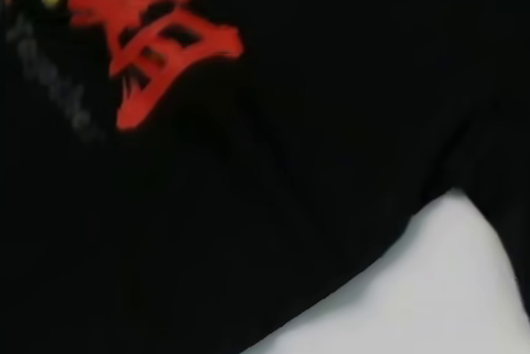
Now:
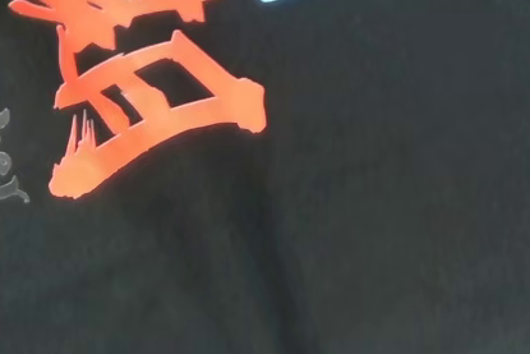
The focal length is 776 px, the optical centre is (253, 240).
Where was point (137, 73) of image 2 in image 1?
[157, 34]
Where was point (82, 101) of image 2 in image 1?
[127, 64]
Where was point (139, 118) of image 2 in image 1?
[164, 62]
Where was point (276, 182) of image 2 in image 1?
[255, 82]
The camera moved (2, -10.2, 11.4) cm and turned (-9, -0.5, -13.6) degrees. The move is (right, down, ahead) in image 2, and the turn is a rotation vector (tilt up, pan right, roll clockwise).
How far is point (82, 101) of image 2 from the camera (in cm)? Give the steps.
In image 1: (127, 64)
Lens distortion: small
Without the rotation = (127, 64) rotated by (9, 0.5, 13.6) degrees = (190, -94)
Shift in y = -94 - 101 = -195 px
Pixels from centre = -94 - 240 = -334 px
Depth = (focal length * move down - pixels from centre * move ahead) / shift = (776 * (-10.2) - (-334) * 11.4) / (-195) = (-7915.2 - (-3807.6)) / (-195) = -4107.6 / (-195) = 21.1 cm
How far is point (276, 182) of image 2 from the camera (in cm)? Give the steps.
In image 1: (255, 82)
Lens distortion: small
Without the rotation = (255, 82) rotated by (9, 0.5, 13.6) degrees = (316, -43)
Shift in y = -43 - 182 = -225 px
Pixels from centre = -43 - 240 = -283 px
Depth = (focal length * move down - pixels from centre * move ahead) / shift = (776 * (-10.2) - (-283) * 11.4) / (-225) = (-7915.2 - (-3226.2)) / (-225) = -4689 / (-225) = 20.8 cm
